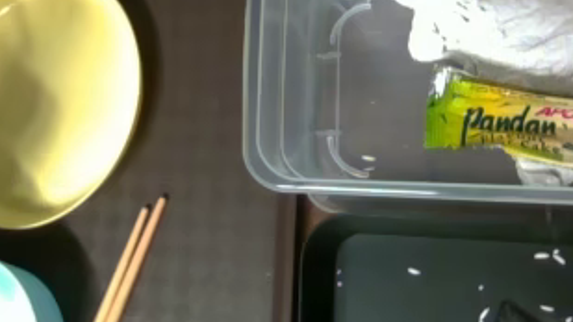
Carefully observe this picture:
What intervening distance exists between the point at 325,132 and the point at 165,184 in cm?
10.5

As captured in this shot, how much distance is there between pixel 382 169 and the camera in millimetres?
338

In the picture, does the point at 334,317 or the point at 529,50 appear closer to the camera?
the point at 529,50

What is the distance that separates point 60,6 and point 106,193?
143 mm

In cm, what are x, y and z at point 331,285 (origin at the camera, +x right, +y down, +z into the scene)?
(2.3, 6.8, 34.3)

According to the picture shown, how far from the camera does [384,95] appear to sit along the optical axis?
1.128ft

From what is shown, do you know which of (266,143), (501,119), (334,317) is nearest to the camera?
(266,143)

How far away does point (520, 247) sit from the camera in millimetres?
322

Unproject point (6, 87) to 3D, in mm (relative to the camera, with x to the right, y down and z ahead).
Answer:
(-206, -54, 416)

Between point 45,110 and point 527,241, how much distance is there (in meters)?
0.308

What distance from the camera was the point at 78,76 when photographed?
0.400 meters

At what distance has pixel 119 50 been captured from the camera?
389mm

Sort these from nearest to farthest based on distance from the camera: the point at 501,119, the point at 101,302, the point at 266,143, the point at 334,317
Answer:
the point at 266,143 → the point at 501,119 → the point at 334,317 → the point at 101,302

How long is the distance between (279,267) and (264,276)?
1.0 cm

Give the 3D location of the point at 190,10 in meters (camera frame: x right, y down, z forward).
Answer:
(-0.063, -0.099, 0.386)

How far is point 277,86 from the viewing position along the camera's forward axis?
0.273 meters

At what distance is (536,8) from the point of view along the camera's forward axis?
1.006 feet

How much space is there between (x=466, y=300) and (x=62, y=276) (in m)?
0.244

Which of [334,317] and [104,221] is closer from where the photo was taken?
[334,317]

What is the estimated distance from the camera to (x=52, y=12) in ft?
1.350

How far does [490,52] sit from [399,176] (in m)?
0.077

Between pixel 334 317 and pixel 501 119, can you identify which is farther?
pixel 334 317

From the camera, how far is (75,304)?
1.244 ft
